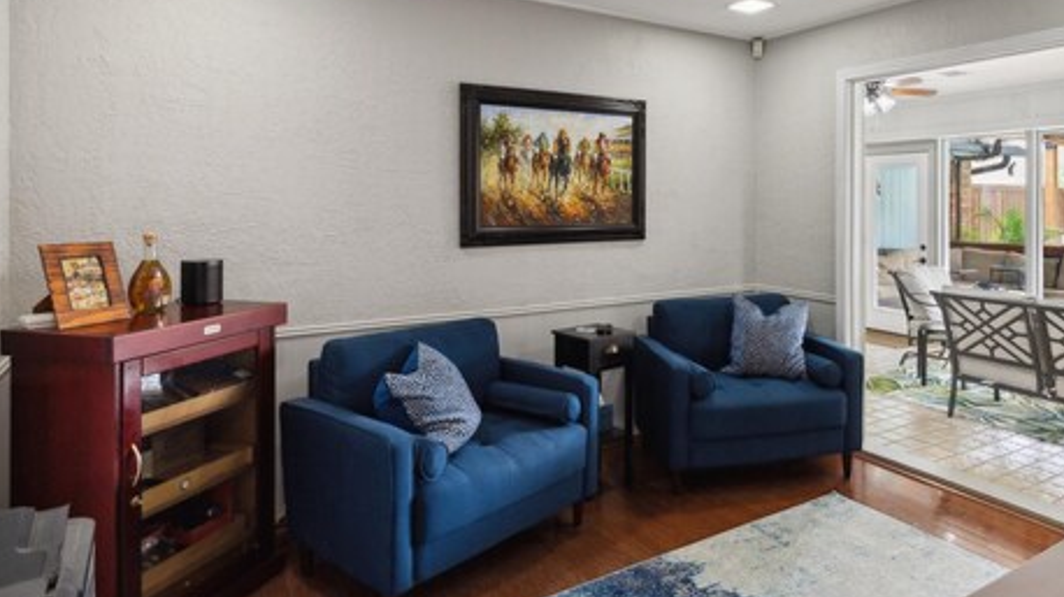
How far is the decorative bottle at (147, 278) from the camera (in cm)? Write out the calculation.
Endpoints: (148, 232), (148, 314)
Actual span ≈ 28.0 cm
Apparent span = 314 - 232 = 82 px
Focal length ≈ 720 px
Distance = focal length × actual span / apparent span = 720 × 28.0 / 82 = 245.9 cm
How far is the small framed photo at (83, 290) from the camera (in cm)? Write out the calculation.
Endpoints: (75, 242), (93, 326)
Actual span ≈ 27.7 cm
Apparent span = √((93 - 75)² + (326 - 242)²) = 86 px
Distance = focal length × actual span / apparent span = 720 × 27.7 / 86 = 231.9 cm
